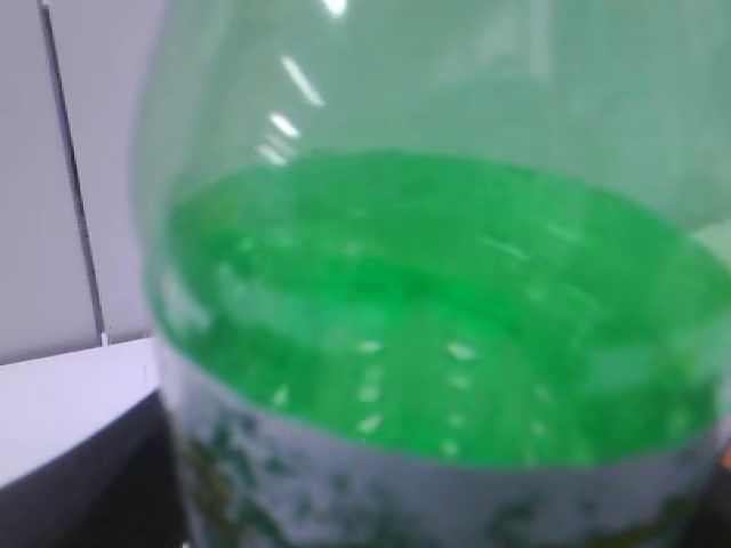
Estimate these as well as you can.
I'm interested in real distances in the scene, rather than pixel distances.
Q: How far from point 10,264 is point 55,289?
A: approx. 20 mm
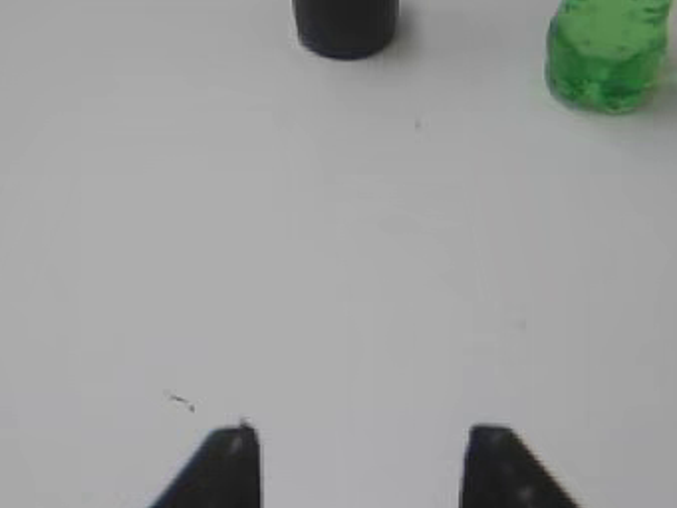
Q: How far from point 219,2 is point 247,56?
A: approx. 53 mm
